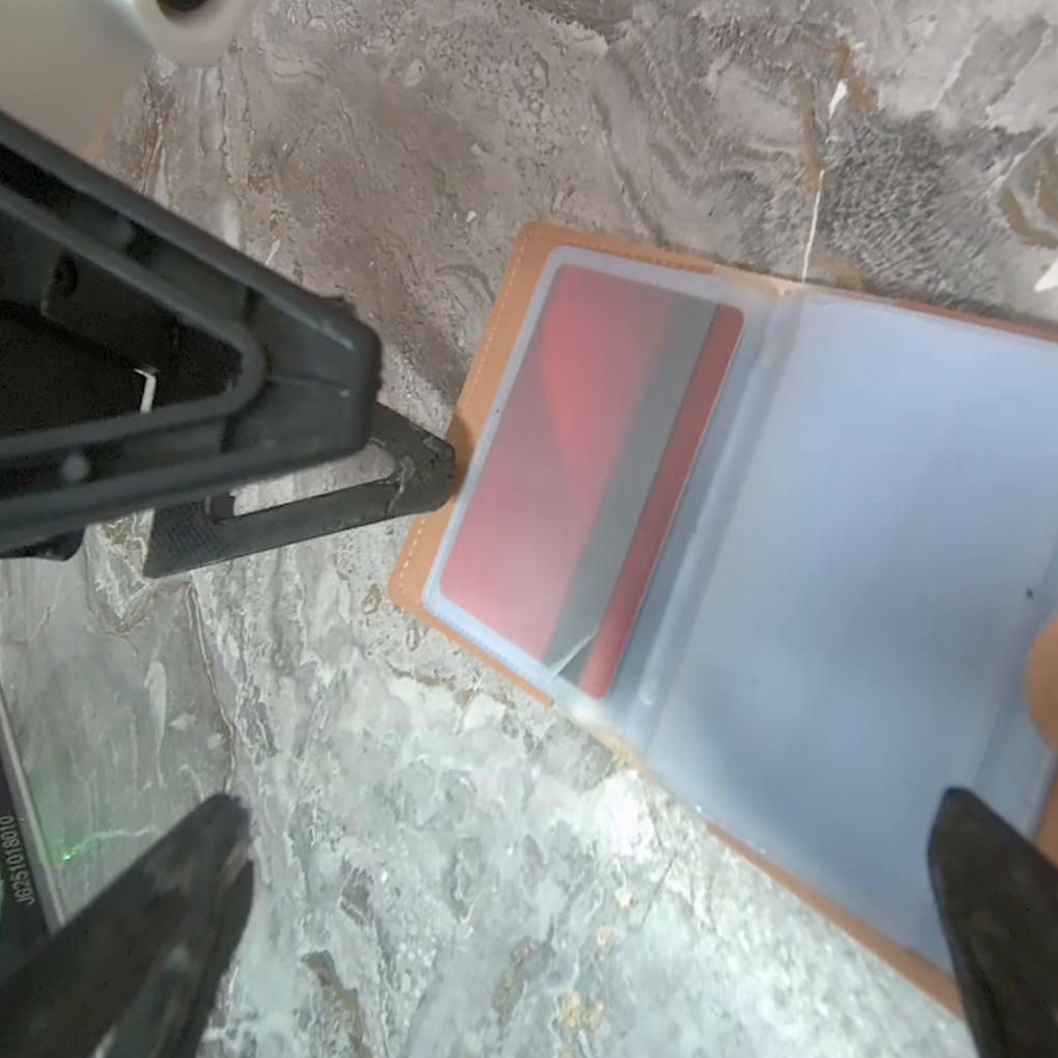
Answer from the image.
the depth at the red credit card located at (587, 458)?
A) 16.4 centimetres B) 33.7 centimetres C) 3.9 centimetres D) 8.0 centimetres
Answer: A)
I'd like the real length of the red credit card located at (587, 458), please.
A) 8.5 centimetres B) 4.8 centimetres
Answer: A)
